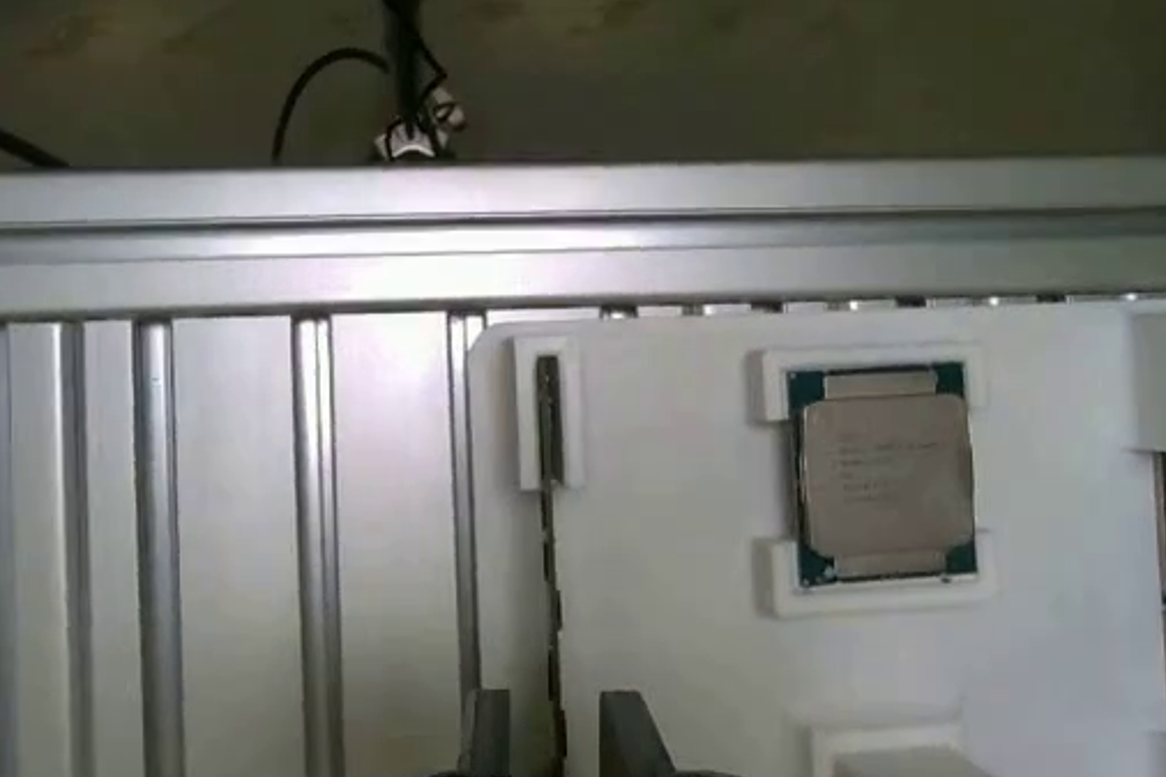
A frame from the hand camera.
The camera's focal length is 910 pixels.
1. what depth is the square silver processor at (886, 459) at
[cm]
Approximately 21.7 centimeters.
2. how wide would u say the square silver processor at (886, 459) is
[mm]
Just about 42 millimeters.
